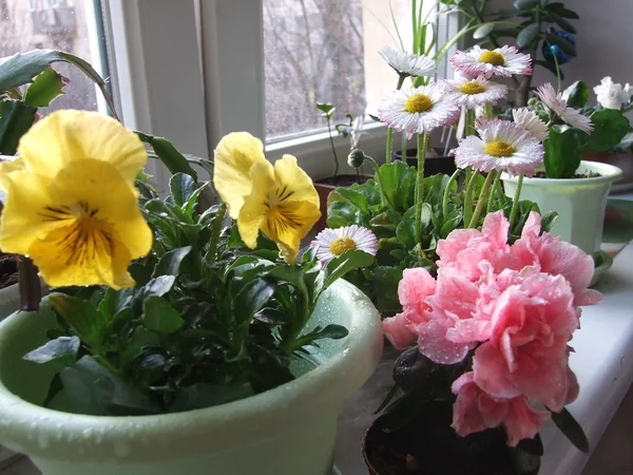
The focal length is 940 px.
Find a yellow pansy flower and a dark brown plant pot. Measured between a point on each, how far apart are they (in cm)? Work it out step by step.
Yellow pansy flower: pixel (265, 194), depth ≈ 44.8 cm
Dark brown plant pot: pixel (430, 162), depth ≈ 93.8 cm
Difference across the image ≈ 14.9 cm
Depth difference = 93.8 − 44.8 = 49.0 cm
Total distance = √(difference across the image² + depth difference²) = √(14.9² + 49.0²) = 51.2 cm
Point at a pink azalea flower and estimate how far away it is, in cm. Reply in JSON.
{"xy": [530, 342], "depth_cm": 46.7}
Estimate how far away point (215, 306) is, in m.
0.467
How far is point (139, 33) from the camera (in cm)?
71.2
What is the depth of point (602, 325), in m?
0.724
